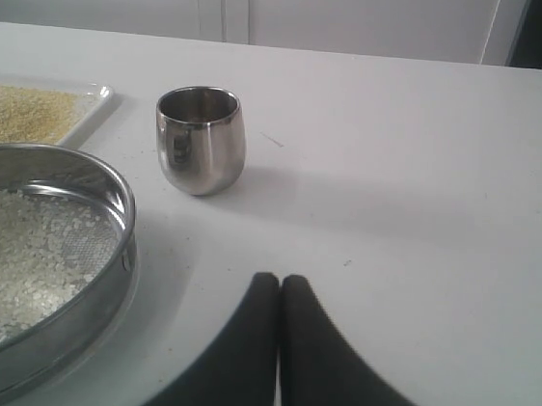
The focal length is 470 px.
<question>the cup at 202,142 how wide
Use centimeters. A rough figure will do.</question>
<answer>Best guess: 8 centimeters.</answer>
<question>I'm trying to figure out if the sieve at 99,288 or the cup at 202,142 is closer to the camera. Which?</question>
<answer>It looks like the sieve is nearer.</answer>
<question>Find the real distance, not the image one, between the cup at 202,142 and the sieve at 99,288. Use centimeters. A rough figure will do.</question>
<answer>That's roughly 14 centimeters.</answer>
